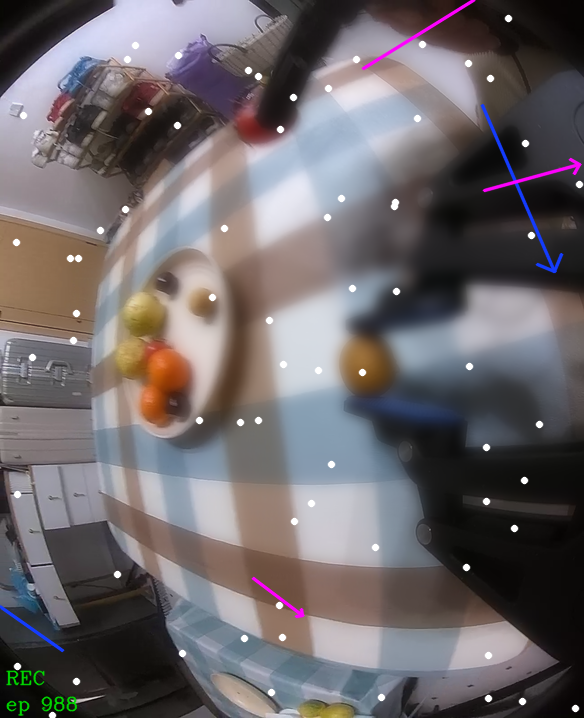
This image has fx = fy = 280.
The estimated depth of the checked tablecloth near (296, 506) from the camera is 7 in.
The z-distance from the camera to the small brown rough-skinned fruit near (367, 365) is 4 in.
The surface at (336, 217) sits 7 in from the camera.
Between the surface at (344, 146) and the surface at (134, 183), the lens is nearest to the surface at (344, 146).
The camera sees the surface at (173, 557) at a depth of 11 in.
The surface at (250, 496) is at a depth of 8 in.
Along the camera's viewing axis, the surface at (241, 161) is 11 in out.
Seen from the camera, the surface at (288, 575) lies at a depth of 7 in.
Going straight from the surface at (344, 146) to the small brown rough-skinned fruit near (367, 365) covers 8 in.
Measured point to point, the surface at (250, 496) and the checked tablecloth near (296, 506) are 2 in apart.
